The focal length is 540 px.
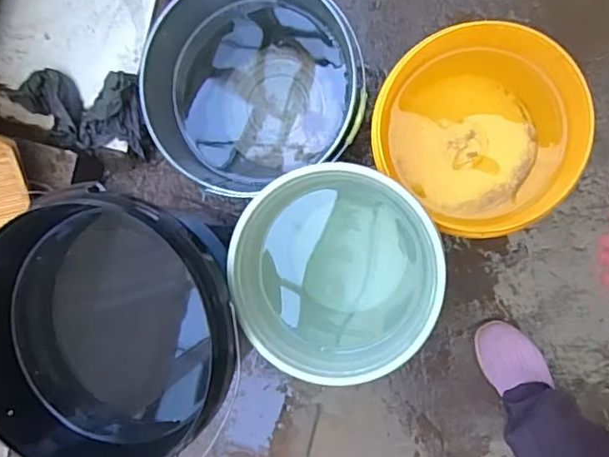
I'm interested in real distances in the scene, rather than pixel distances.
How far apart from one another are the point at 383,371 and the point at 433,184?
0.354m

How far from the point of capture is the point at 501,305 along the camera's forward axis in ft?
2.965

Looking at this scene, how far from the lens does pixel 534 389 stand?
0.833m

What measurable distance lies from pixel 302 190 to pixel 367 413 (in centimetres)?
48.6

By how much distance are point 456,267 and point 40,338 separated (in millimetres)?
672

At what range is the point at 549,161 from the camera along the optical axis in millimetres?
830

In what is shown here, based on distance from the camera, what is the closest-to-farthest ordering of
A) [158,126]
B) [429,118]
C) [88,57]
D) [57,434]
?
[57,434] → [158,126] → [429,118] → [88,57]

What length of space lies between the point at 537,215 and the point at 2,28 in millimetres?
939

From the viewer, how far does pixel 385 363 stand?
65.6 cm

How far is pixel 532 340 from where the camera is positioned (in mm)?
899

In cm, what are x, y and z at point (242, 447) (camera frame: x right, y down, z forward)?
(-11.4, 40.2, 99.6)

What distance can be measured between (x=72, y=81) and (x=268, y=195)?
0.501 m

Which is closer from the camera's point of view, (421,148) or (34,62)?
(421,148)

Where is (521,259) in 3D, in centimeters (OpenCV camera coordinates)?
(36.4, 5.2, 89.5)

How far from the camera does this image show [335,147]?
2.285ft

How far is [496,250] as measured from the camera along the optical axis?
0.906m

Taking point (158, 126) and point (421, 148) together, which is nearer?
point (158, 126)

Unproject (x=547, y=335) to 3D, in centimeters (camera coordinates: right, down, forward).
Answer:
(41.3, 18.2, 90.3)

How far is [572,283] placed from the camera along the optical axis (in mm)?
892

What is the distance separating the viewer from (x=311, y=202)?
0.865 meters

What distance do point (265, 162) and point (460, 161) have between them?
12.61 inches

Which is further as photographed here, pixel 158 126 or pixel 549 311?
pixel 549 311

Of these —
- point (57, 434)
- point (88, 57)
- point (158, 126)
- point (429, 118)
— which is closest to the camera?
point (57, 434)
